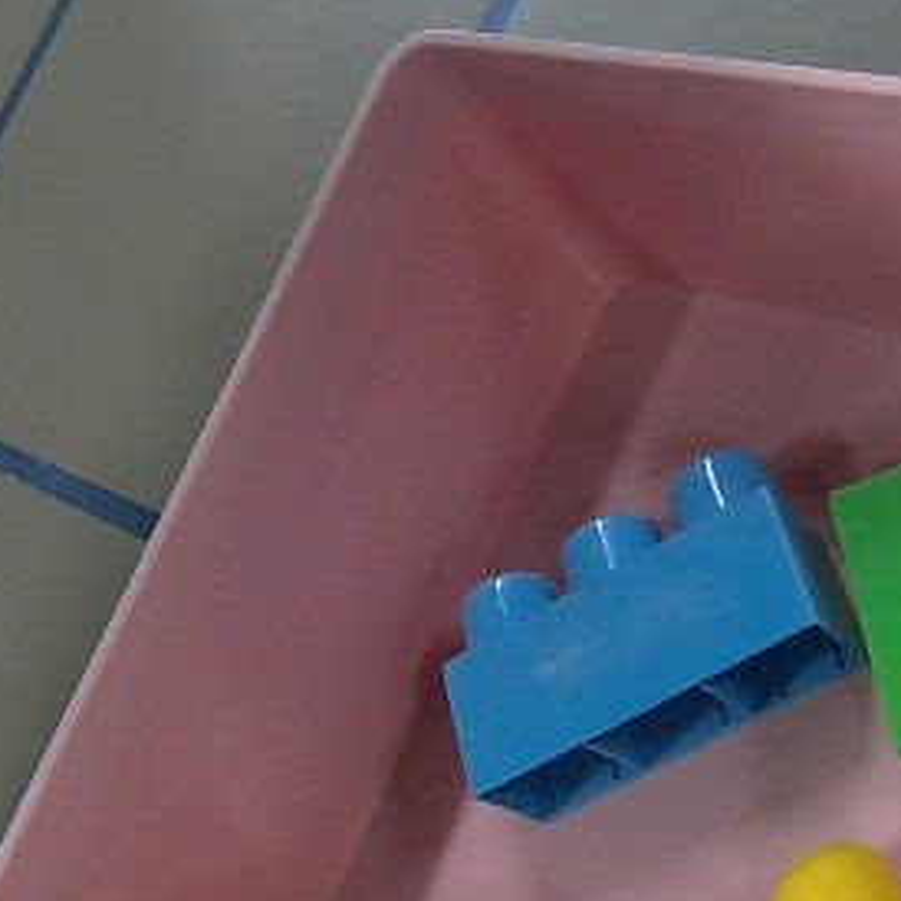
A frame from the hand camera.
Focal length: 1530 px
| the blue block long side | 0.099m |
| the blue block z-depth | 0.349m |
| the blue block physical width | 0.060m |
